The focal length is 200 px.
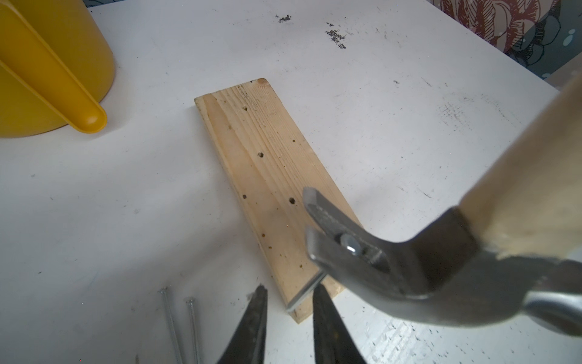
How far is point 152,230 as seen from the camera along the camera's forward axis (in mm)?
181

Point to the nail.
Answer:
[307, 291]

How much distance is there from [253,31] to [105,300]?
358mm

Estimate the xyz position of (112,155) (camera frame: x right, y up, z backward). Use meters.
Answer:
(-0.179, 0.021, -0.206)

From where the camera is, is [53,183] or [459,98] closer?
[53,183]

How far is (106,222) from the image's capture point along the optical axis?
0.179m

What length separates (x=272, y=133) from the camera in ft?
0.636

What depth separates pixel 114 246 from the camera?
172 mm

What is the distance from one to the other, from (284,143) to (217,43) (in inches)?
8.45

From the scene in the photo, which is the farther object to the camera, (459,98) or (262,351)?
(459,98)

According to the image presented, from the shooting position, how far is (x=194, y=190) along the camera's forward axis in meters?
0.202

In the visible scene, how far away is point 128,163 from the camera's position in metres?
0.205

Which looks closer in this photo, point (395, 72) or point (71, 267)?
point (71, 267)

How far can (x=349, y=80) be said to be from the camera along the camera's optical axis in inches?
11.93

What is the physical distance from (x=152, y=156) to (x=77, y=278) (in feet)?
0.364

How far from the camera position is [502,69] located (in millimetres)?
370

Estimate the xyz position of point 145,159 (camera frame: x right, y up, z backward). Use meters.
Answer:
(-0.147, 0.018, -0.209)

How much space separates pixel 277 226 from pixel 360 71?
274 mm
